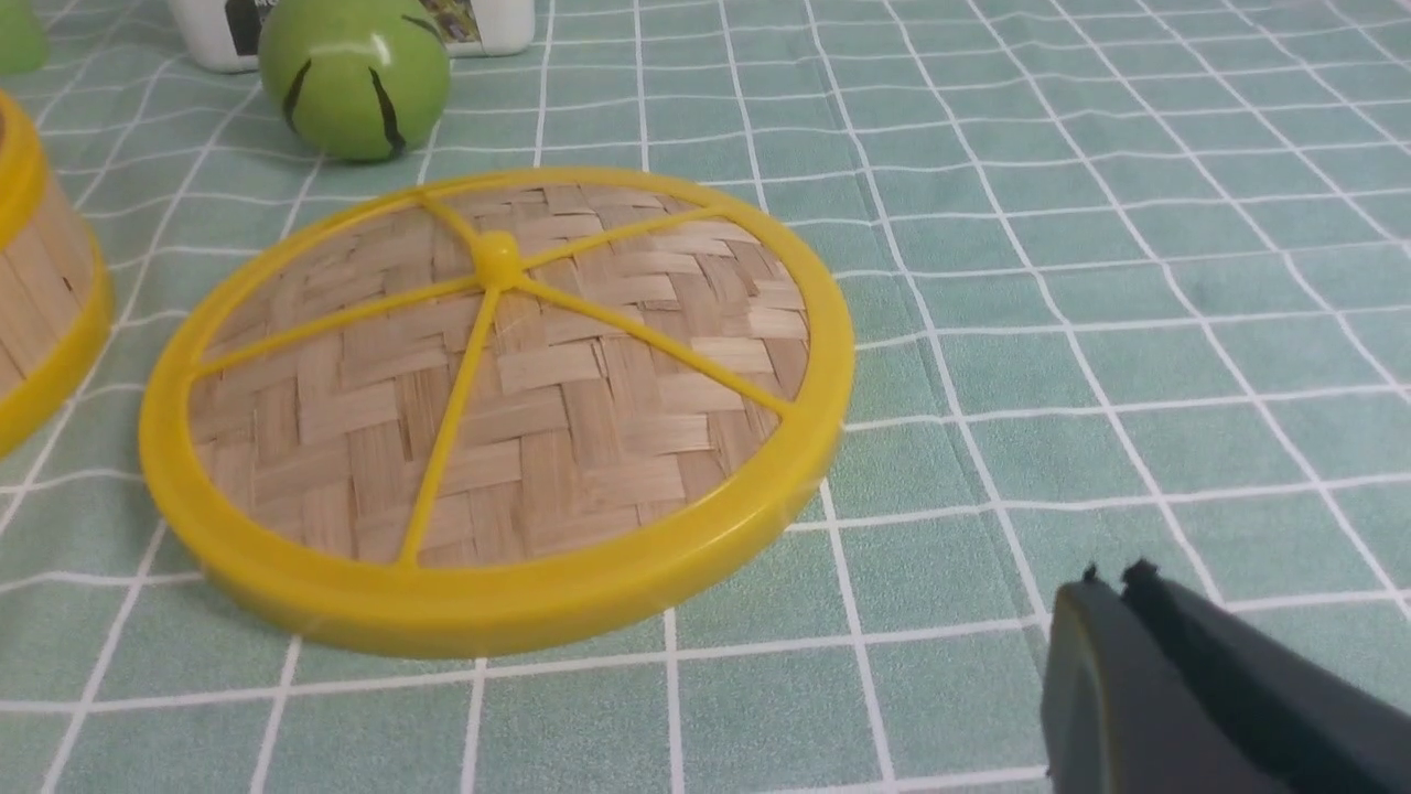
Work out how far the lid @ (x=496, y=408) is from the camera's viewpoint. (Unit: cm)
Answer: Roughly 27 cm.
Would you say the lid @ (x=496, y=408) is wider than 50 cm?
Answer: No.
